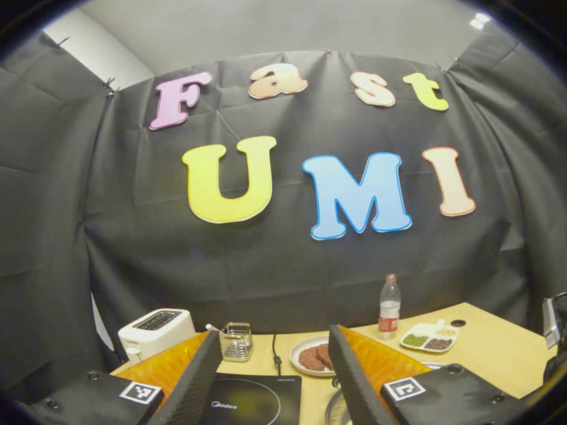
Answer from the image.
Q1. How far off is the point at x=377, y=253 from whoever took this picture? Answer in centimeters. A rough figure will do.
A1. ~74 cm.

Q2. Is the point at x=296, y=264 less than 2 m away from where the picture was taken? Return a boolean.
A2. True

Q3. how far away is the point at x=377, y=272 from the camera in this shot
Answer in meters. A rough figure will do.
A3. ~0.73 m.

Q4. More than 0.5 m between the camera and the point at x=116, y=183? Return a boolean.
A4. True

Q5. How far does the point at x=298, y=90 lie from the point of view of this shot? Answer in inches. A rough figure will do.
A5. ~33 in.

